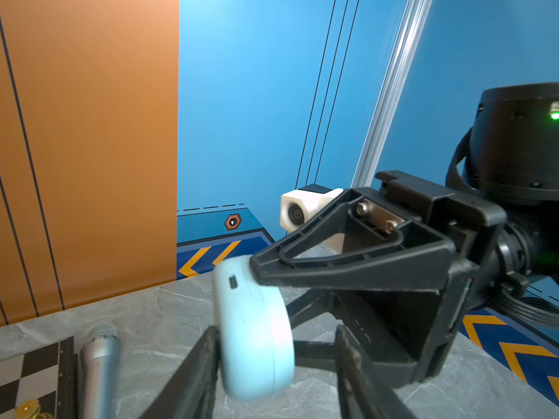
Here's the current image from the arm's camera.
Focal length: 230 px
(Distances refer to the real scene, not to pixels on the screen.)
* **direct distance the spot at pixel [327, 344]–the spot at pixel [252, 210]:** 508 millimetres
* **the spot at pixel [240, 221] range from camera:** 608 millimetres
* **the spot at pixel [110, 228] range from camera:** 437 millimetres
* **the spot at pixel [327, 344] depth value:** 120 millimetres
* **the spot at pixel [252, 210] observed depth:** 615 millimetres
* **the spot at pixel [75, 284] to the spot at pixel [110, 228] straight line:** 120 millimetres
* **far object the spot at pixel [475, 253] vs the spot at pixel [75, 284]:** the spot at pixel [75, 284]
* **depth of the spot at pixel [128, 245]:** 468 millimetres
